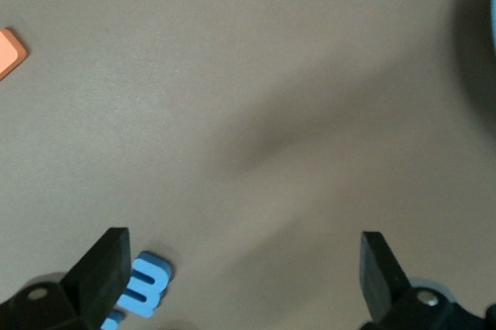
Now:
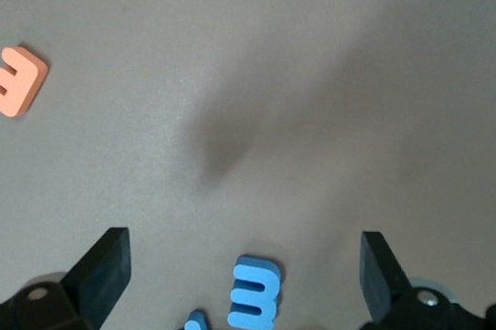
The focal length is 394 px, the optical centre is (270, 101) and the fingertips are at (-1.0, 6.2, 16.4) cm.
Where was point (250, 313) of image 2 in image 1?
[137, 299]
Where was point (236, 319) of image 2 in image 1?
[124, 301]
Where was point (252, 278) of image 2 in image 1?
[146, 272]
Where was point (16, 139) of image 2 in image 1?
out of view
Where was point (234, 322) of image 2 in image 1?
[121, 303]
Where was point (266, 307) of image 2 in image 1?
[151, 297]
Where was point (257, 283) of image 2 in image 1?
[149, 277]
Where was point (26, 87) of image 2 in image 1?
[3, 66]
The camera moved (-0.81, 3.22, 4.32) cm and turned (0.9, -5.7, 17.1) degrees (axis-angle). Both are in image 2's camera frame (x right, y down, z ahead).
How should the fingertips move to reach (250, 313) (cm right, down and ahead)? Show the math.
In image 1: (137, 299)
Lens distortion: small, but the point shifts too little to triangulate reliably
Estimated depth ≈ 19.9 cm
Right of the camera = (x − centre x) × depth ÷ focal length = (250 − 270) × 19.9 ÷ 394 = -1.0 cm
Down from the camera = (y − centre y) × depth ÷ focal length = (313 − 101) × 19.9 ÷ 394 = 10.7 cm
From the fingertips = (right, down, depth) − fingertips = (-1.0, 10.7, 19.9) − (-1.0, 6.2, 16.4) = (0.0, 4.5, 3.5) cm
If I closed now, would that point be between the fingertips? no
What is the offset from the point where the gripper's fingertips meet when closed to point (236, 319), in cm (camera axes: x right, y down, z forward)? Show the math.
In image 1: (124, 301)
Lens distortion: small, but the point shifts too little to triangulate reliably
Estimated depth ≈ 20.0 cm
Right of the camera = (x − centre x) × depth ÷ focal length = (236 − 270) × 20.0 ÷ 394 = -1.7 cm
Down from the camera = (y − centre y) × depth ÷ focal length = (319 − 101) × 20.0 ÷ 394 = 11.1 cm
From the fingertips = (right, down, depth) − fingertips = (-1.7, 11.1, 20.0) − (-1.0, 6.2, 16.4) = (-0.7, 4.9, 3.6) cm
If I closed now, would that point be between the fingertips? no
